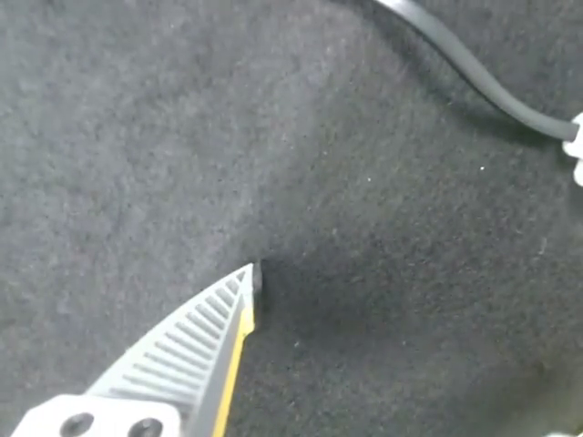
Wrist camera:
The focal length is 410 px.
(1) What's the distance to pixel (395, 98) from the camera position, in millimeters?
Solution: 120 millimeters
(2) Range to pixel (333, 409), in millimeters?
Solution: 158 millimeters
(3) Now find how far pixel (333, 409) is from pixel (383, 268). I need it in millimeters.
Solution: 59 millimeters
(4) From the camera, how far is pixel (150, 273), in millimeters?
Solution: 143 millimeters
(5) Distance of pixel (395, 98) relative to pixel (391, 376), in millimeters?
Solution: 101 millimeters
(6) 82 millimeters — is pixel (383, 268) closer than that to the camera? Write 1 for yes and 0 for no.
Solution: 0
(7) i need the depth for pixel (391, 376)
I need it in millimeters.
Solution: 156 millimeters
(8) Give me the range from the camera to pixel (412, 235). I need it in millimeters.
Solution: 139 millimeters
